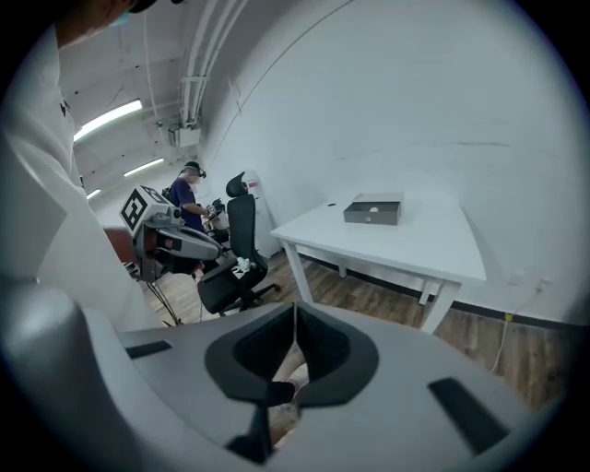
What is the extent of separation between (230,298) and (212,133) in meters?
2.597

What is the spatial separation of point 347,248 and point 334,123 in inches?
31.35

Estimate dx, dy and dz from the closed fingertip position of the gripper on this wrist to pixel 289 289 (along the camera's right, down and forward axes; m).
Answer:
(-0.074, 0.497, 1.236)

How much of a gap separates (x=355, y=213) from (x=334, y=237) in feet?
0.465

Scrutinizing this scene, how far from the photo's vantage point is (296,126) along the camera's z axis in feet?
2.993

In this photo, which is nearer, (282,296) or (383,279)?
(383,279)

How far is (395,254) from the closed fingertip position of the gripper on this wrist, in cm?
39.1

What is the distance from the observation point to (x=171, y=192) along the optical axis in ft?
3.587

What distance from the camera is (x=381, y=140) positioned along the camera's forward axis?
0.613m

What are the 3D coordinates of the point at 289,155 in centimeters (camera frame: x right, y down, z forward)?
(-6.1, -66.9, 109.4)

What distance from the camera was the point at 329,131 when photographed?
78.0 centimetres

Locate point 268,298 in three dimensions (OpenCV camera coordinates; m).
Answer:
(-0.277, 0.627, 1.282)

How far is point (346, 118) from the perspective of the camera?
0.670m

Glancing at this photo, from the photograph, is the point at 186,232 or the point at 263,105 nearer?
the point at 186,232

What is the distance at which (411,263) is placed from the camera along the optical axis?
313 mm

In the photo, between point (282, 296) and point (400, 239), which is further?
point (282, 296)

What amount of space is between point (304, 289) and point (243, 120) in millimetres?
1768

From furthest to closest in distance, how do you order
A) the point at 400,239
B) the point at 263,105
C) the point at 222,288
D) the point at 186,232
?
1. the point at 263,105
2. the point at 222,288
3. the point at 400,239
4. the point at 186,232

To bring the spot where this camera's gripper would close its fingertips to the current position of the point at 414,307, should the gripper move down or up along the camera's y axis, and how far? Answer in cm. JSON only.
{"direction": "down", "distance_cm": 49.9}

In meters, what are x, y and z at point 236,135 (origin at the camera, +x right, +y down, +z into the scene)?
(-0.757, -1.239, 1.453)

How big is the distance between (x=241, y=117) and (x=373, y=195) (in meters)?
1.630

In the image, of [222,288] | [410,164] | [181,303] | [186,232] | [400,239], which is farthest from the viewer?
[181,303]

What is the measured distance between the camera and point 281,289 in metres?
1.366

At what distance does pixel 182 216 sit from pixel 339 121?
1.494m

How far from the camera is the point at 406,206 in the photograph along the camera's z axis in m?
0.589

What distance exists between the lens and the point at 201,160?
285.8 centimetres

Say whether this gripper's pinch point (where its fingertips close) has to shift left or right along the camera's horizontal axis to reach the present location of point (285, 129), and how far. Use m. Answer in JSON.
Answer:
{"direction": "left", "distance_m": 0.089}
